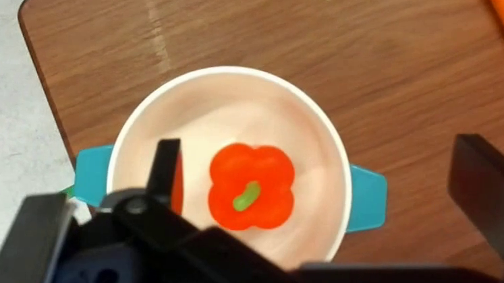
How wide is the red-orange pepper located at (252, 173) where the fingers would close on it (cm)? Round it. roughly 4 cm
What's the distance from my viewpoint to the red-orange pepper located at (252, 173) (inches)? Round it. roughly 10 in
